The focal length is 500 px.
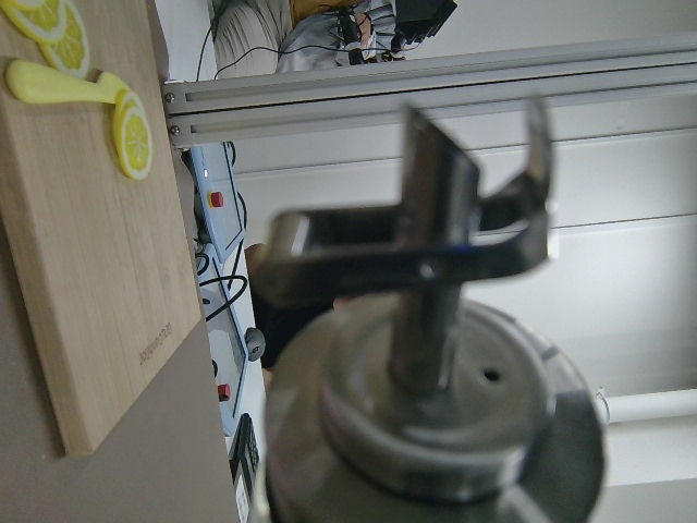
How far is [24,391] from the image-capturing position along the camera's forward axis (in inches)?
10.97

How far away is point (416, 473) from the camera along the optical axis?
12.7 cm

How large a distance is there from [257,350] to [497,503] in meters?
1.12

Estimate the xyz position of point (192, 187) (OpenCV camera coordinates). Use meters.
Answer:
(-0.180, -0.082, 0.576)

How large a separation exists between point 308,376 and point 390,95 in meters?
0.43

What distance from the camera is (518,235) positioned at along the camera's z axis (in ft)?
0.43

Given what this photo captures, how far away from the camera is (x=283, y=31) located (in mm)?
1508

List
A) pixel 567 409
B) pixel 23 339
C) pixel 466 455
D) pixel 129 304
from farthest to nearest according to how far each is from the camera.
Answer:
pixel 129 304, pixel 23 339, pixel 567 409, pixel 466 455

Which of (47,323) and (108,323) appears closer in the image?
(47,323)

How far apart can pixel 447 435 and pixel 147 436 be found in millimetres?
364

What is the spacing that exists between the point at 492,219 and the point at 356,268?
4.4 centimetres

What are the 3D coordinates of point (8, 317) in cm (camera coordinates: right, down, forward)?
(-18.5, 3.1, 27.2)

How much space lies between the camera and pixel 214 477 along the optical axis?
578mm

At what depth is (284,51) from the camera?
149.0 cm

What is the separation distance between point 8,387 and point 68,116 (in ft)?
0.56

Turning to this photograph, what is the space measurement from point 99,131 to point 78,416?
7.74 inches

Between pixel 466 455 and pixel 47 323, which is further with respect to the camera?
pixel 47 323

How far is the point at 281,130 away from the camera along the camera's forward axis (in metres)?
0.54

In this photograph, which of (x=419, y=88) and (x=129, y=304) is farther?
(x=419, y=88)

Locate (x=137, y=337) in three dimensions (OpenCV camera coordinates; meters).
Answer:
(-0.165, 0.060, 0.392)

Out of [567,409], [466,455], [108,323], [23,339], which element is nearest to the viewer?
[466,455]

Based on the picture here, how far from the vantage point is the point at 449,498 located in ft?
0.42

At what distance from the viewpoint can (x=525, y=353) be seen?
156 millimetres
